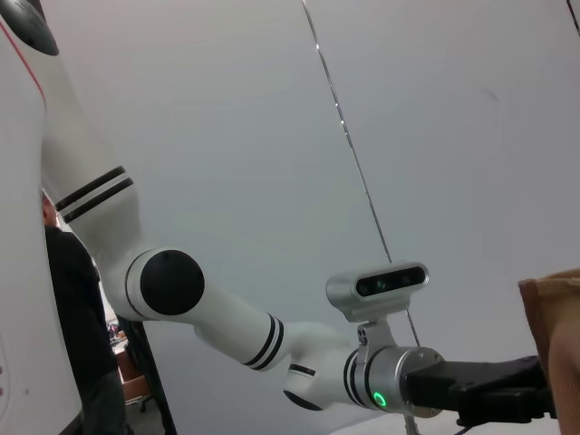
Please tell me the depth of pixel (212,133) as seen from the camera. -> Roughly 34.8 in.
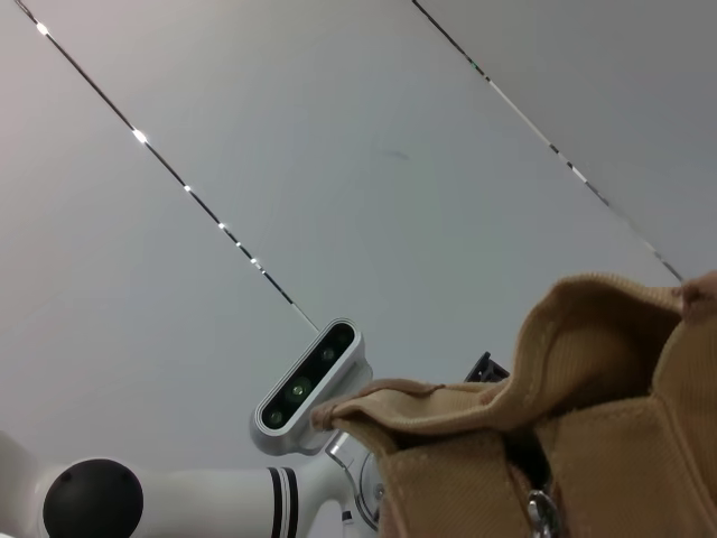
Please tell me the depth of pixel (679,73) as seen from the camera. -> Roughly 33.4 in.
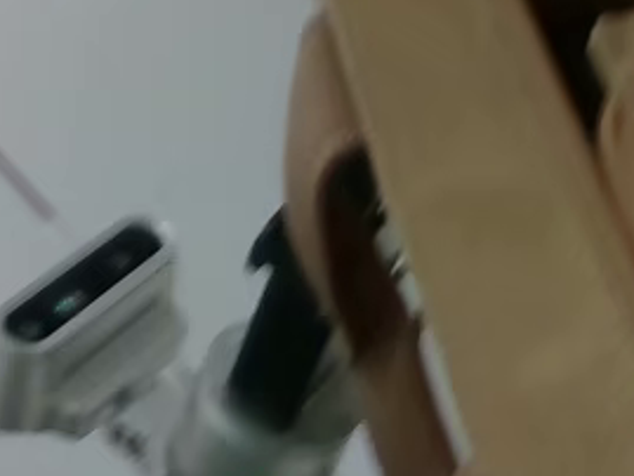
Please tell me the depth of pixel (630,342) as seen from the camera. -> Roughly 10.0 in.
